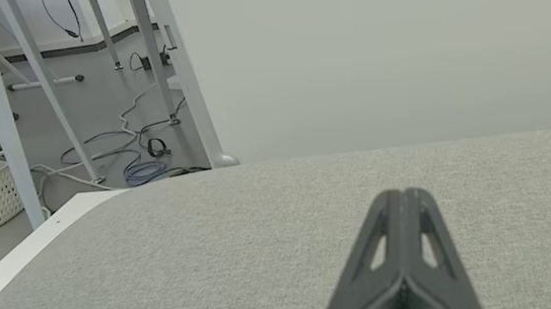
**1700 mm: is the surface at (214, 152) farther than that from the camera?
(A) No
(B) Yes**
(A)

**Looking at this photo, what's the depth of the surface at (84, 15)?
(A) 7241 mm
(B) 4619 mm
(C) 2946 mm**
(C)

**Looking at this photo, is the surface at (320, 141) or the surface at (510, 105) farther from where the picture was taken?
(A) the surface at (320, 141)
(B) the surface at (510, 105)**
(A)

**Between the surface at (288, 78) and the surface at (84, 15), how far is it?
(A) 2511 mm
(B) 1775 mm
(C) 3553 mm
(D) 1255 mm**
(A)

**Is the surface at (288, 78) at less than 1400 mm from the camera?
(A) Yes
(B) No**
(A)

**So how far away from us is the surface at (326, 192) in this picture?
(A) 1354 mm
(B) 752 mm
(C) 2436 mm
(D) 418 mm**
(D)

